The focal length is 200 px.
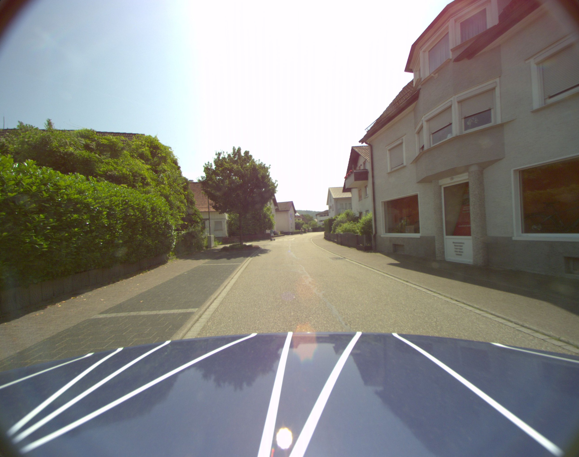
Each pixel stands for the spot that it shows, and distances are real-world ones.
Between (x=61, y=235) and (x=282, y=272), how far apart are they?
20.1ft

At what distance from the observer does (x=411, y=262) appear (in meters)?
8.54

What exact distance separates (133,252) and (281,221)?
49241 millimetres

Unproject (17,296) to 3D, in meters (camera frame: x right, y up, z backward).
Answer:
(-5.74, -1.39, -4.28)

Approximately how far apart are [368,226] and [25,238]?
512 inches

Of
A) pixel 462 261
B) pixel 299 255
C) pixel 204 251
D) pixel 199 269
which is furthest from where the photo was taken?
pixel 204 251

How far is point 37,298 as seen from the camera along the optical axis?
15.2ft

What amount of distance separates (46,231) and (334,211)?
40.3 m

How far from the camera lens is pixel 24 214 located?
12.3 ft

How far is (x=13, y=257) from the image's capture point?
12.2ft

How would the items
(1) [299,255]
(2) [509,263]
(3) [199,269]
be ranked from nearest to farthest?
(2) [509,263]
(3) [199,269]
(1) [299,255]

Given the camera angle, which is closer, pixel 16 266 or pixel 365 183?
pixel 16 266

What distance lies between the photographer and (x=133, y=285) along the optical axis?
6.45m

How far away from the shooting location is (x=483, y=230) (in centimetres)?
618

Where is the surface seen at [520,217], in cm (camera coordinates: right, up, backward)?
(626, 36, -553)

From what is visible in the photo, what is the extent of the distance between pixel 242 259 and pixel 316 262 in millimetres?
4197

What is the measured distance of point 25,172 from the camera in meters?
4.04

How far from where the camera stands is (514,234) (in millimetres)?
5592

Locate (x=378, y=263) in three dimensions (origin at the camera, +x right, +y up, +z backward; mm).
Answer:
(3948, -1467, -9101)

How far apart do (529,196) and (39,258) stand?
1247 cm

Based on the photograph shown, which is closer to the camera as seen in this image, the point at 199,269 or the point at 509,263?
the point at 509,263

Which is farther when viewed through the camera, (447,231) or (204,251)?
(204,251)

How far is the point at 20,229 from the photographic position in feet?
12.6
